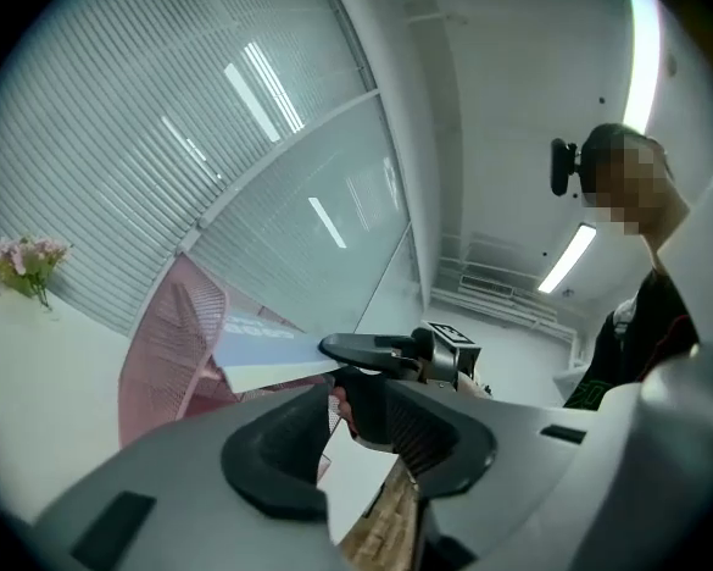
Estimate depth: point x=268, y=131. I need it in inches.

Roughly 19.0 in.

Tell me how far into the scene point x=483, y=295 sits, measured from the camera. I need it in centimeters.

Estimated at 282.3 cm.

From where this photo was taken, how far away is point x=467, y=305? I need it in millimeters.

Roughly 3052 mm.

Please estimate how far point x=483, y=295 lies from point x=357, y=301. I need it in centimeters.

About 268.5 cm.

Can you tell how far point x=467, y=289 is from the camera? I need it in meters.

The depth is 2.984 m.

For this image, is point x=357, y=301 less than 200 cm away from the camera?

Yes.

